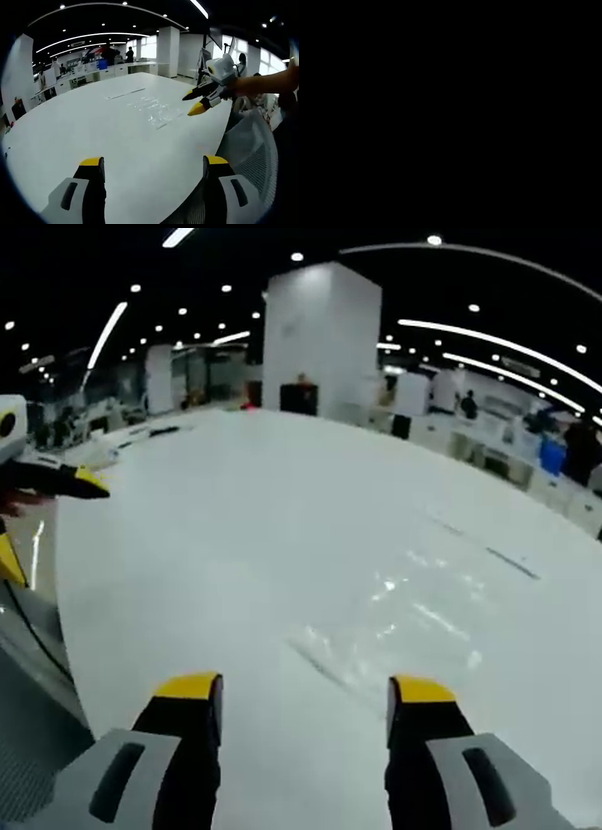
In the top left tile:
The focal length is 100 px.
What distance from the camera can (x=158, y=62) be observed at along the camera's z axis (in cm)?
457.1

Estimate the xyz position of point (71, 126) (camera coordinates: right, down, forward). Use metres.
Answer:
(-0.357, 0.061, 0.327)

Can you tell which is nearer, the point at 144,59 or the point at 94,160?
the point at 94,160

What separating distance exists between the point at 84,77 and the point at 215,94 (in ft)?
14.62

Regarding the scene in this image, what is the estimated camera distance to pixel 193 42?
3735mm

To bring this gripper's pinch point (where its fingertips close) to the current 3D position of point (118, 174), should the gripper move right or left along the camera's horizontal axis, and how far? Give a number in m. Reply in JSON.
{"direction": "left", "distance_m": 0.080}

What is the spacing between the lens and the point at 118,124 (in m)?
0.36

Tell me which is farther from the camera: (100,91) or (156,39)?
(156,39)

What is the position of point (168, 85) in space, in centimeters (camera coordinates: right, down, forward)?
(13.7, -22.4, 79.7)

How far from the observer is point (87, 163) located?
7.8 cm

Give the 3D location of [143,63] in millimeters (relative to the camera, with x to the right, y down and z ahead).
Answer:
(-325, -1713, 3176)

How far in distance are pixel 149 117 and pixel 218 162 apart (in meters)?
0.34

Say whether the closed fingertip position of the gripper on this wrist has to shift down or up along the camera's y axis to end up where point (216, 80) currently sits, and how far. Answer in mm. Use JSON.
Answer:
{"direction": "up", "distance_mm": 141}

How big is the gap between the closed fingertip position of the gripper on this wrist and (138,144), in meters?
0.17

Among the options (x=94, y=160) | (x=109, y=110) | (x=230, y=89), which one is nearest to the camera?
(x=94, y=160)

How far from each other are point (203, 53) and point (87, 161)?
1.09 meters

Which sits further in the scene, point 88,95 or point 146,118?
point 88,95

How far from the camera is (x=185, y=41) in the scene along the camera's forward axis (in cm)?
399.8

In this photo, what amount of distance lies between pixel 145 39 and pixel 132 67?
3.26 meters

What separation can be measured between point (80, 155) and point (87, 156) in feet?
0.09

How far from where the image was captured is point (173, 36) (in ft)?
11.72

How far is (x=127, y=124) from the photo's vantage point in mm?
364

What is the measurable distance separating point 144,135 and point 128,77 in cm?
93.6

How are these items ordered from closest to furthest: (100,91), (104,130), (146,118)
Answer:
(104,130) < (146,118) < (100,91)

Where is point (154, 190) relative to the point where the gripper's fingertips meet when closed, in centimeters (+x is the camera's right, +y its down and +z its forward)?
(0.6, 12.0, 4.4)

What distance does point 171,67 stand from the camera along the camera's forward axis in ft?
14.30

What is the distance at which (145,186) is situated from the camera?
6.92 inches
